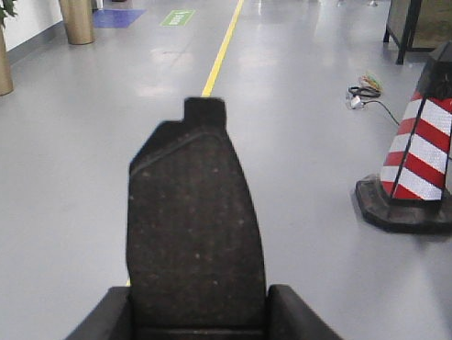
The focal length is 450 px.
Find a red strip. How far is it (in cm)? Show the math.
Location: (414, 164)
Edge pixels: (406, 159), (444, 183)
Size in pixels = √((444 - 406)² + (183 - 159)²) = 45 px
Real size ≈ 17.8 cm
Distance = focal length · real size / size in pixels = 450 · 17.8 / 45 = 178.0 cm
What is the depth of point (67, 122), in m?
2.75
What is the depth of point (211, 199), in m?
0.15
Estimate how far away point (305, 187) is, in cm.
207.0
